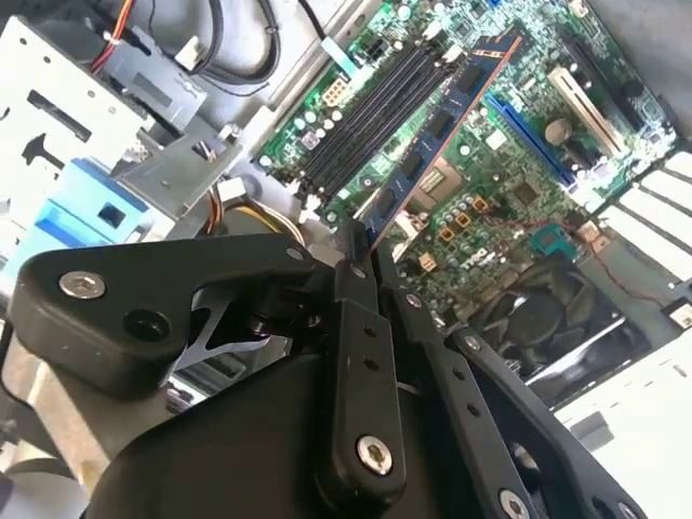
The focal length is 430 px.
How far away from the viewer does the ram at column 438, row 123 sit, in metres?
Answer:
About 0.144 metres from the camera.
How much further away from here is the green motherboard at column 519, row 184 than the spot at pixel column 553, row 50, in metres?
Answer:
Something like 0.048 metres.
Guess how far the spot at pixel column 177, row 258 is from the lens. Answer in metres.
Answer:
Depth: 0.087 metres.
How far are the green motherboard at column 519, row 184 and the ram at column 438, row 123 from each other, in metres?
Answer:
Just about 0.239 metres.
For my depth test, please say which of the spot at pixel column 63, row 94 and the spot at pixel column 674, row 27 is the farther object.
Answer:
It's the spot at pixel column 674, row 27.
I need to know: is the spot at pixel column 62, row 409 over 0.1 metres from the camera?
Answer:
Nope
